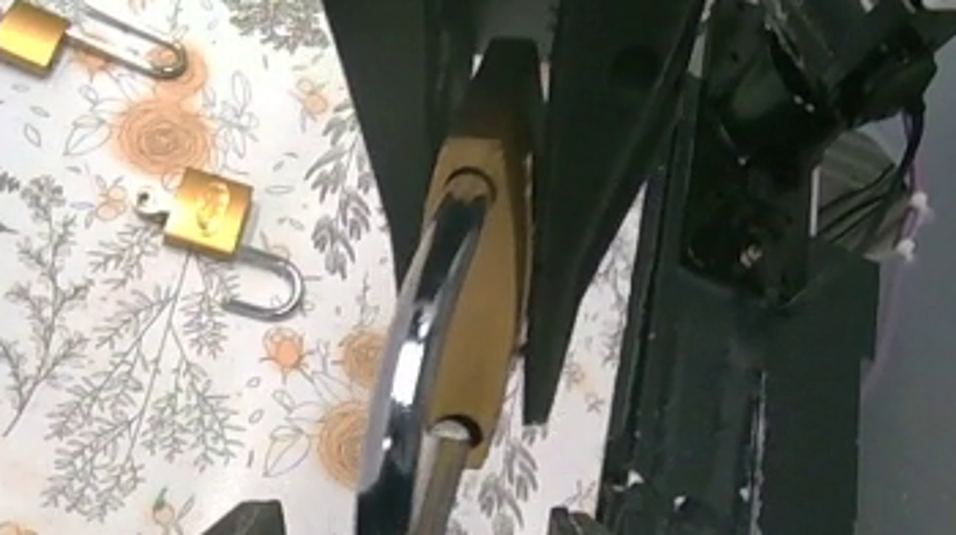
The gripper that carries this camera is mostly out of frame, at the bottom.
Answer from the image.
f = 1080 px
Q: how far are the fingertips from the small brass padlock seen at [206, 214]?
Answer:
about 34.9 cm
